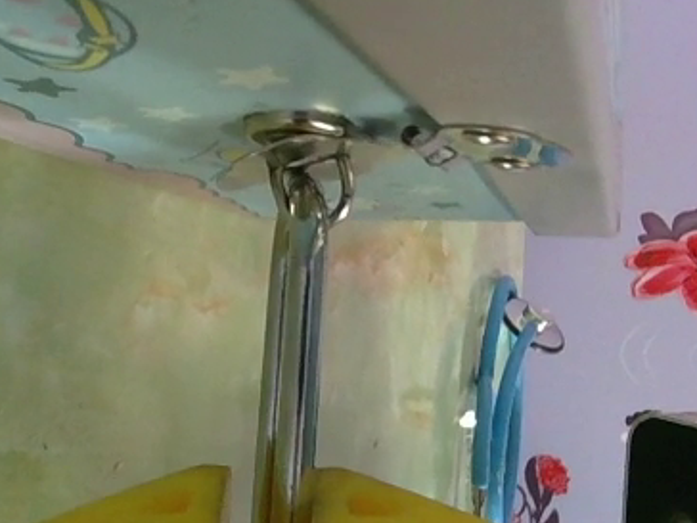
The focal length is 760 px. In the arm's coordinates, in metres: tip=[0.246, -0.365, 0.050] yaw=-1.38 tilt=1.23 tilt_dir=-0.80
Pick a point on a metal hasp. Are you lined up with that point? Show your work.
Metal hasp: at (303, 144)
Spot straight below the gripper: (45, 424)
Gap right in the picture ~ -0.009 m (measured in the arm's xy plane; from this camera angle, the point appears right of the landing spot)
Gap up in the picture ~ 0.038 m
Picture right, in the arm's axes = (cos(yaw), sin(yaw)) = (cos(-1.38), sin(-1.38)) = (0.190, -0.982)
Picture up, in the arm's axes = (-sin(yaw), cos(yaw)) = (0.982, 0.190)
Move = gap right * picture right + gap up * picture up = -0.009 * (0.190, -0.982) + 0.038 * (0.982, 0.190) = (0.036, 0.016) m
New position = tip + move = (0.246, -0.365) + (0.036, 0.016) = (0.282, -0.349) m
Length of the move = sqrt(0.036**2 + 0.016**2) = 0.039 m
Lined up (within 0.02 m)? 0.039 >= 0.02, so no
